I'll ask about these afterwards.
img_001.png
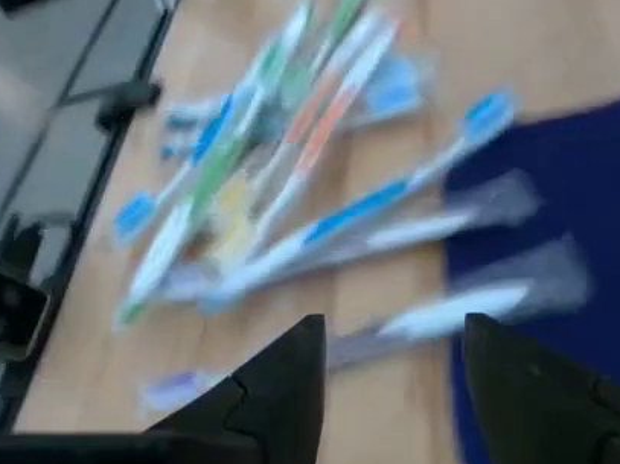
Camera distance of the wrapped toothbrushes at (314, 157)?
It's 26.1 cm away.
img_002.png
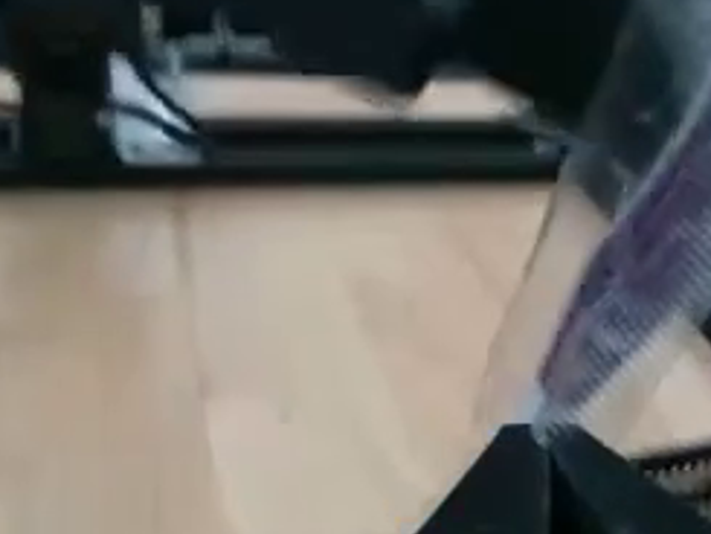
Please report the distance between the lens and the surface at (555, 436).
9.8 cm.
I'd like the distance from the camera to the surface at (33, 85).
59.1 cm, roughly.
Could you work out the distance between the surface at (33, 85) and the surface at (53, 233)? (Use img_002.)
My estimate is 9.3 cm.
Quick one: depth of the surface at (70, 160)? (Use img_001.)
Around 40.1 cm.
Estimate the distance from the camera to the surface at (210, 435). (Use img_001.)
Looks like 5.7 cm.
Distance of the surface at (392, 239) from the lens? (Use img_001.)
Its depth is about 22.5 cm.
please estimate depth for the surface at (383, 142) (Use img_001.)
Maybe 27.0 cm.
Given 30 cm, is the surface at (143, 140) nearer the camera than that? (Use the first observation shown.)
No.
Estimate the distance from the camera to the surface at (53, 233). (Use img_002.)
Approximately 57.2 cm.
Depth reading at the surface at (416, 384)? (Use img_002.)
I'd estimate 48.8 cm.
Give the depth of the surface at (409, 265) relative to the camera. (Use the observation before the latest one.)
22.4 cm or so.
